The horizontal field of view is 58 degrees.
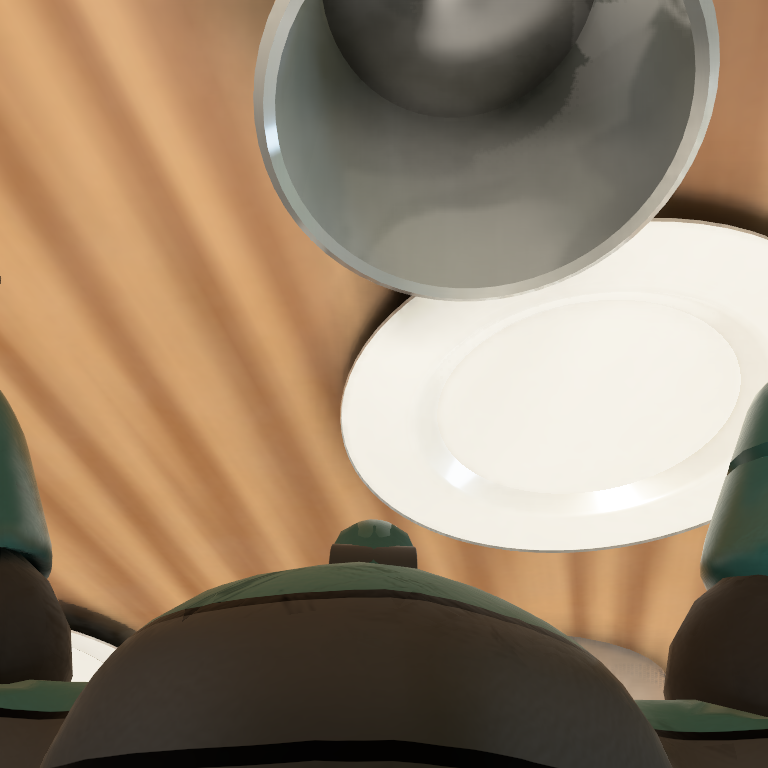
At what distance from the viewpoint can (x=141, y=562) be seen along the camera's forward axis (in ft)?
1.45

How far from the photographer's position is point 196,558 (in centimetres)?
43.6

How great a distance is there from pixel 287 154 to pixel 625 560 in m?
0.36

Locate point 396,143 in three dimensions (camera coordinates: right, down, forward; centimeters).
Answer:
(0.4, -6.8, 19.7)

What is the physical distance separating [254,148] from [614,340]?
15.9cm

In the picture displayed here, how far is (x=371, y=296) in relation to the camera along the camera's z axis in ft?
0.90

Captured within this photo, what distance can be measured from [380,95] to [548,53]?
0.163ft

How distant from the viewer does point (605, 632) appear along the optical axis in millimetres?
505

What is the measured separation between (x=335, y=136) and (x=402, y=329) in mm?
104

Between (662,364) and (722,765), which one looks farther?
(662,364)

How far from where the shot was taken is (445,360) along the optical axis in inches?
11.18

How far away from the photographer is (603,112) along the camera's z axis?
170 millimetres

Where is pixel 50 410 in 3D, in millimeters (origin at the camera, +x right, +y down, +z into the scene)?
(-159, 13, 332)

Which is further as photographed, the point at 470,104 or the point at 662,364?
the point at 662,364

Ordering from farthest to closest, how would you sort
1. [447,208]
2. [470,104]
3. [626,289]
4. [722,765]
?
[626,289] > [470,104] > [447,208] > [722,765]

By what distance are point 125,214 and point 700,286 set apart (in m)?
0.21

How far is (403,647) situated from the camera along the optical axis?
31mm

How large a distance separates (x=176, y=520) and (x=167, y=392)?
0.375 feet

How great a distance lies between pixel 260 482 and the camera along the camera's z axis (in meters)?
0.37

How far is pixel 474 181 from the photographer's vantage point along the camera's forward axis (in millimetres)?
190

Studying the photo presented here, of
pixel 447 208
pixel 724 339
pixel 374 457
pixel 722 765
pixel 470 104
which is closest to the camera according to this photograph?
pixel 722 765

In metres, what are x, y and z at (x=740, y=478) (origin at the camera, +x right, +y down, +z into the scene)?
(0.035, 0.009, 0.068)

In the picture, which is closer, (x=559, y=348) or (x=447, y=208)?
(x=447, y=208)
